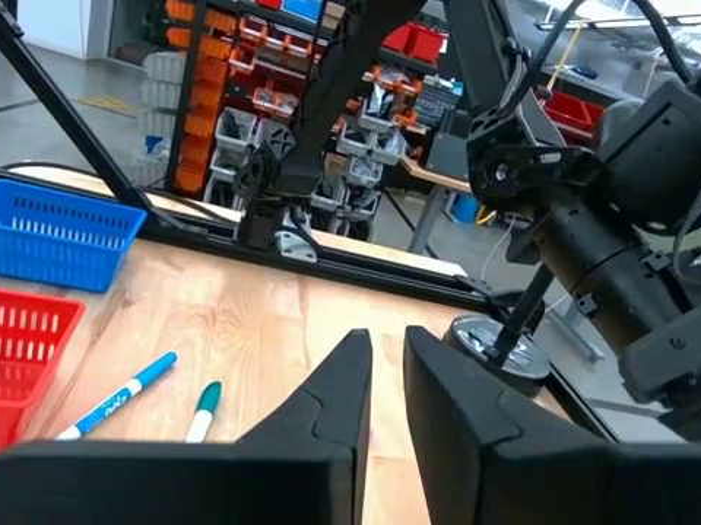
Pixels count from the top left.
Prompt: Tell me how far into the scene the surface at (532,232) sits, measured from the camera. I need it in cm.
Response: 33.2 cm

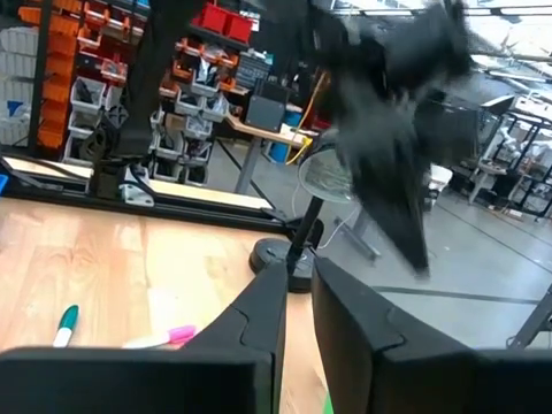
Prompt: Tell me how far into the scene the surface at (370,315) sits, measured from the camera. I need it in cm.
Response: 7.0 cm

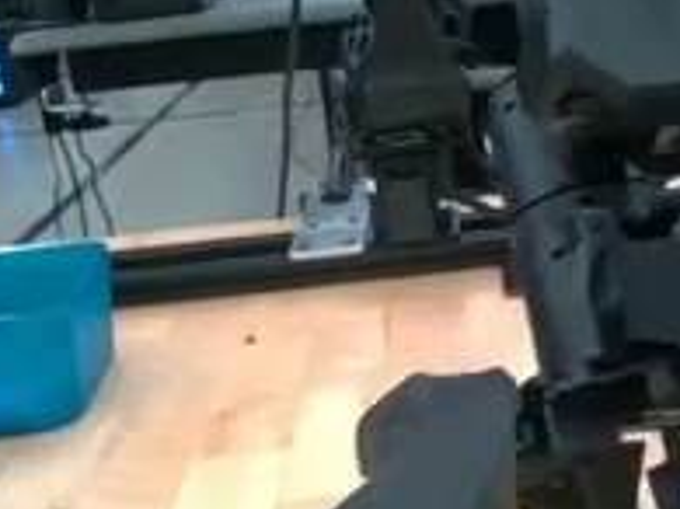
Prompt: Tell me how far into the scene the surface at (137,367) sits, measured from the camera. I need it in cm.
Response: 68.5 cm

